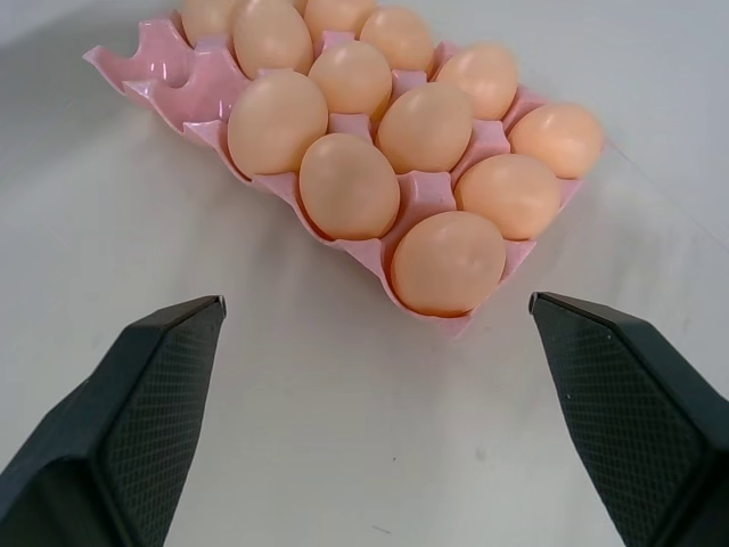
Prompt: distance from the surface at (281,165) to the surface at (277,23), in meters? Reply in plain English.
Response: Between the surface at (281,165) and the surface at (277,23), the distance is 0.081 meters.

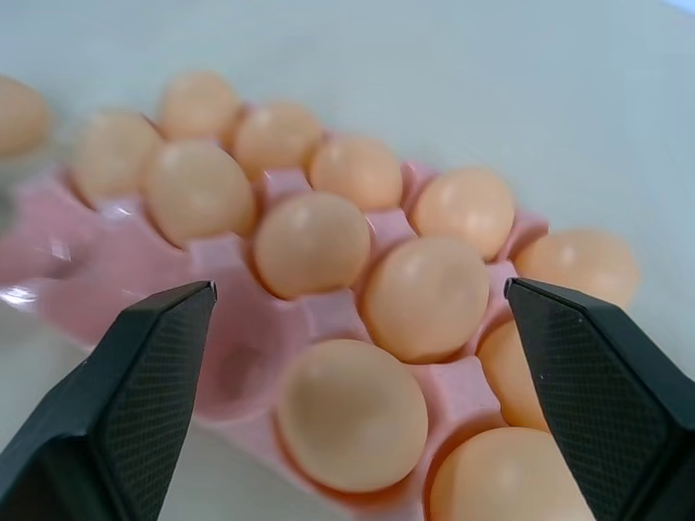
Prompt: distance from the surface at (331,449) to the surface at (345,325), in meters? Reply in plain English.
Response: Between the surface at (331,449) and the surface at (345,325), the distance is 0.036 meters.

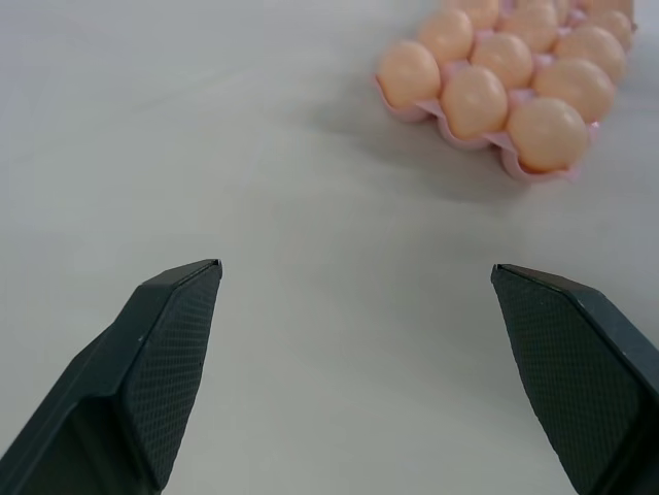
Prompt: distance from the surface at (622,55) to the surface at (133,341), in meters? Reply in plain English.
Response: Between the surface at (622,55) and the surface at (133,341), the distance is 0.355 meters.

